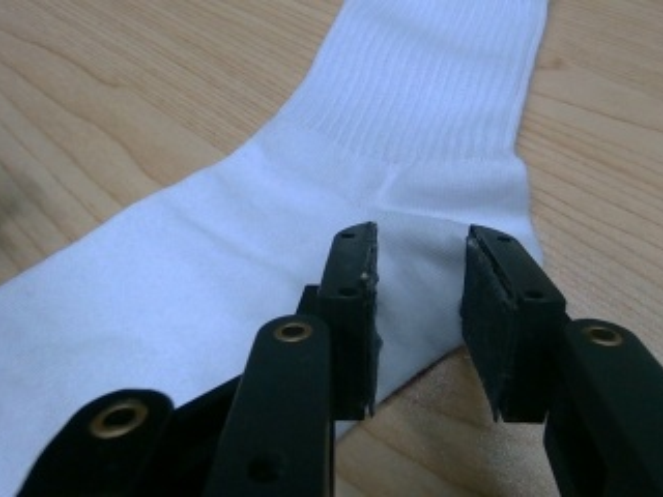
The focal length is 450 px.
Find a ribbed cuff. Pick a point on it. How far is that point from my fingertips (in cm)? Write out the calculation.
Where the fingertips would meet: pixel (420, 274), depth ≈ 11.2 cm
Ribbed cuff: pixel (411, 94), depth ≈ 14.0 cm
Ahead = object depth - fingertip depth = 14.0 - 11.2 = 2.8 cm
Right of the fingertips ≈ -0.1 cm
Down from the fingertips ≈ -5.4 cm
Total distance = sqrt(ahead^2 + right^2 + down^2) = sqrt(2.8^2 + (-0.1)^2 + (-5.4)^2) = 6.1 cm
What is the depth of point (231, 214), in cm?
12.4
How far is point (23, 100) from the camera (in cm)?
15.2
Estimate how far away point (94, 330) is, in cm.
10.3
